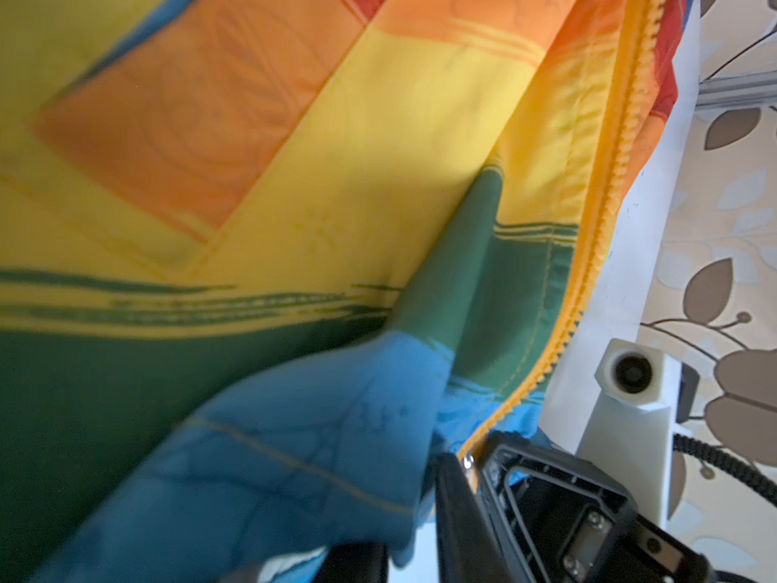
**Still short of the orange-yellow zipper after the jaws advance 3 cm straight ahead?
[a] No
[b] Yes**
[b] Yes

**Is it an upward or downward move in the gripper's image to point at the orange-yellow zipper?
[a] up
[b] down**
[a] up

**Where is the orange-yellow zipper left-right relative to the gripper fingers, and how far?
[a] right: 7.0 cm
[b] left: 7.0 cm**
[a] right: 7.0 cm

